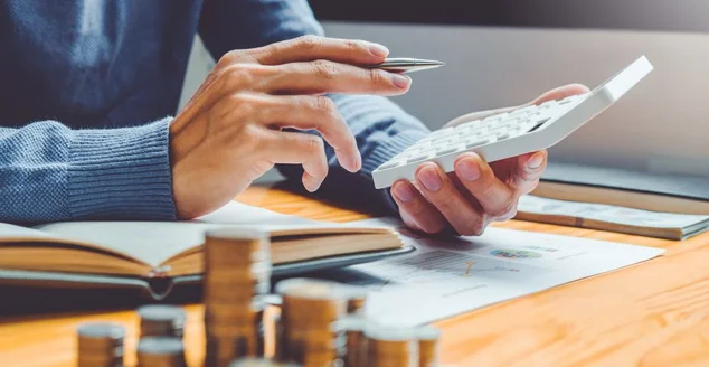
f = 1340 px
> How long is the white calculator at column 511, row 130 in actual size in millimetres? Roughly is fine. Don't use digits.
two hundred two millimetres
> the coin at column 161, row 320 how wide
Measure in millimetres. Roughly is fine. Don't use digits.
twenty millimetres
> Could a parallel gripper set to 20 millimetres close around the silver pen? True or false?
true
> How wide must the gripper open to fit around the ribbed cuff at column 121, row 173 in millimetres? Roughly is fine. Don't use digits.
sixty-seven millimetres
